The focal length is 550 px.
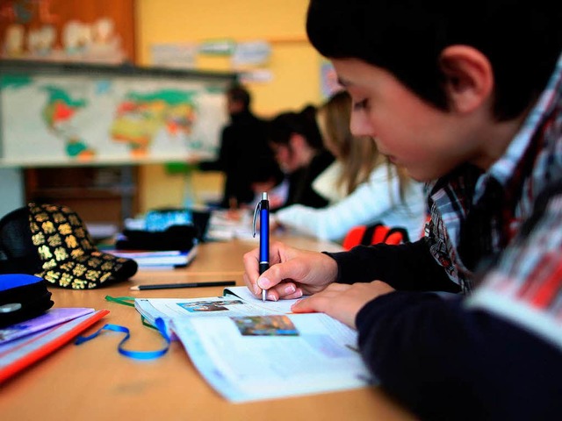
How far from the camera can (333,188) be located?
93.0 inches

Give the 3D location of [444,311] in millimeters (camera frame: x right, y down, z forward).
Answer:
(147, 91, 490)

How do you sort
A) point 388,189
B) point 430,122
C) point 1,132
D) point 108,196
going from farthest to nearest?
point 108,196 > point 1,132 > point 388,189 > point 430,122

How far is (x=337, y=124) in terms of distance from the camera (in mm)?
2156

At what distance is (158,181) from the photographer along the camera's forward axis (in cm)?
481

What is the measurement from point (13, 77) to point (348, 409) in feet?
13.4

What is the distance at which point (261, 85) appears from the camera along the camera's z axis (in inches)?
190

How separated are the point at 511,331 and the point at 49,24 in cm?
488

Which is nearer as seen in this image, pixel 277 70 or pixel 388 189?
pixel 388 189

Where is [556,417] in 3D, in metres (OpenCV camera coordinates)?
(0.21, 0.16, 0.41)

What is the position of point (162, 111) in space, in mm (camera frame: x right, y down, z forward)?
(-937, -784, 4328)

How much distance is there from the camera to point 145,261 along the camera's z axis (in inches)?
51.3

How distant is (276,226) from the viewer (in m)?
2.22

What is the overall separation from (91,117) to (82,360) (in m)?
3.83

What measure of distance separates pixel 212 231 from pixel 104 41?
10.5ft

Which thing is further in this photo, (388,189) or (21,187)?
(21,187)

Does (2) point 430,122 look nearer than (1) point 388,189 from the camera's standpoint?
Yes

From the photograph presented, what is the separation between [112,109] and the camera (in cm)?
417

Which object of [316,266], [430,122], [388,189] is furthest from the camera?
[388,189]

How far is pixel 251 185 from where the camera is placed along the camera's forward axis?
3.81 meters

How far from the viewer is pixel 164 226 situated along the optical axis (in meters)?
1.76

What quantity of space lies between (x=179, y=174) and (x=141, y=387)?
437cm

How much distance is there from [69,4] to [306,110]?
105 inches
